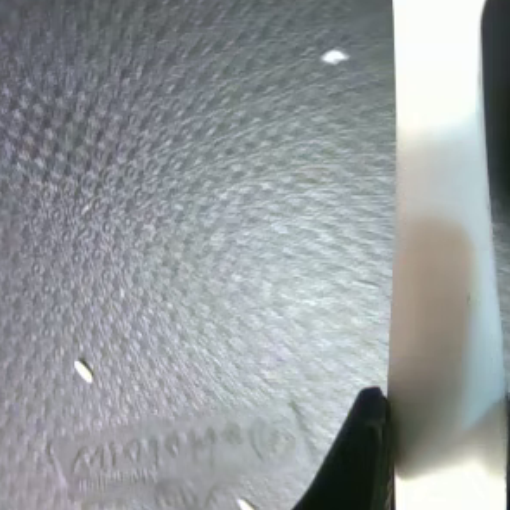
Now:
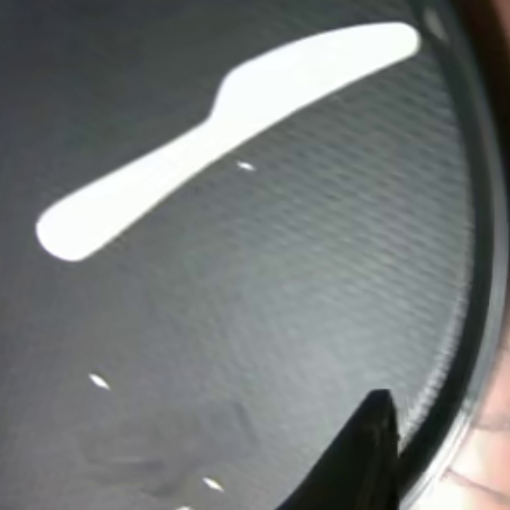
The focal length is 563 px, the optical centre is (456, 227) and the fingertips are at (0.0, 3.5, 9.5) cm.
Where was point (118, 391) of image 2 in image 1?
[116, 385]
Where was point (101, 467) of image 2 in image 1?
[90, 485]
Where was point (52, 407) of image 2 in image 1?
[19, 404]
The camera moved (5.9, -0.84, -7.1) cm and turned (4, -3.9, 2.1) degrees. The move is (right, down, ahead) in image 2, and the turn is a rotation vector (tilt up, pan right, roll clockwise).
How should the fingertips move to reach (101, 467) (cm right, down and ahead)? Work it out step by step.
Same point in image 1: (90, 485)
Lens distortion: small
Corrected for the turn = (90, 485) rotated by (-4, 3.9, -2.1) degrees = (141, 535)
Disparity in y = 535 − 467 = 68 px
Pixels from centre = 535 − 227 = 308 px
Depth = (focal length × move down − pixels from centre × move ahead) / disparity = (563 × (-0.84) − 308 × (-7.1)) / 68 = (-472.92 − (-2186.8)) / 68 = 1713.88 / 68 = 25.2 cm
Right of the camera ≈ -16.1 cm
Down from the camera ≈ 10.9 cm
Offset = (right, down, depth) − fingertips = (-16.1, 10.9, 25.2) − (0.0, 3.5, 9.5) = (-16.1, 7.4, 15.7) cm
Between the fingers? no
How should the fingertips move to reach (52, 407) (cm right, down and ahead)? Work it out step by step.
Same point in image 1: (19, 404)
Lens distortion: small
Corrected for the turn = (19, 404) rotated by (-4, 3.9, -2.1) degrees = (75, 453)
Disparity in y = 453 − 407 = 46 px
Pixels from centre = 453 − 227 = 226 px
Depth = (focal length × move down − pixels from centre × move ahead) / disparity = (563 × (-0.84) − 226 × (-7.1)) / 46 = (-472.92 − (-1604.6)) / 46 = 1131.68 / 46 = 24.6 cm
Right of the camera ≈ -17.9 cm
Down from the camera ≈ 8.0 cm
Offset = (right, down, depth) − fingertips = (-17.9, 8.0, 24.6) − (0.0, 3.5, 9.5) = (-17.9, 4.5, 15.1) cm
Between the fingers? no
